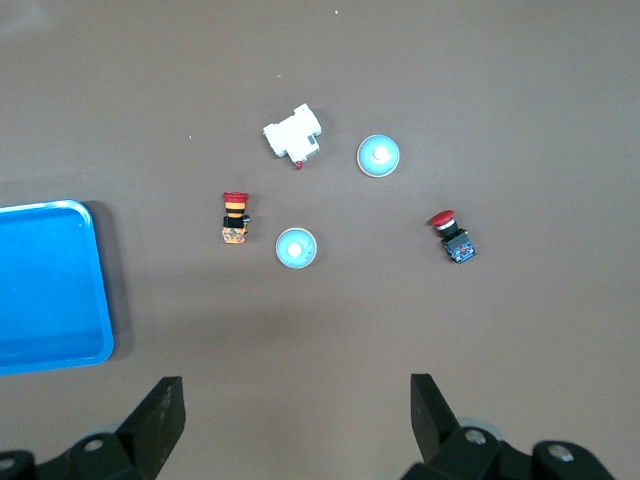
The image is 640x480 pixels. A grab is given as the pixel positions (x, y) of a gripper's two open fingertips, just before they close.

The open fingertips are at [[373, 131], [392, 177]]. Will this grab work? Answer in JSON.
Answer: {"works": true}

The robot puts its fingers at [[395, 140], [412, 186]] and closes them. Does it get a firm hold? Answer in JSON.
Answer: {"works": false, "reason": "slips"}

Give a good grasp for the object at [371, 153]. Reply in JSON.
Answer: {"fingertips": [[358, 137], [396, 176]]}

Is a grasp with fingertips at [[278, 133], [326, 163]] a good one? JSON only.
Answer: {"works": false, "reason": "finger_hits_object"}

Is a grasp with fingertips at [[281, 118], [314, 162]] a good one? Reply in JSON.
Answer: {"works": true}

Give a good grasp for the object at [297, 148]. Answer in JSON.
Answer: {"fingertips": [[272, 154], [324, 127]]}

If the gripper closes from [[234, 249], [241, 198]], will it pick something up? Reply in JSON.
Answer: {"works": false, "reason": "finger_hits_object"}

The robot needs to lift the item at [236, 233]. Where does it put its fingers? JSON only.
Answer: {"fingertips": [[220, 216], [256, 219]]}

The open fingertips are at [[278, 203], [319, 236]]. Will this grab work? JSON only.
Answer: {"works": false, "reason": "slips"}

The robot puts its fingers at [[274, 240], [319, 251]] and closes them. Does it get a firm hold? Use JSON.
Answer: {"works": true}

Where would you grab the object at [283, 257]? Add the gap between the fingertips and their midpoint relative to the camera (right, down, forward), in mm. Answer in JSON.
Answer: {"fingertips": [[276, 231], [317, 263]], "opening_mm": 81, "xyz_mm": [-40, 10, 610]}

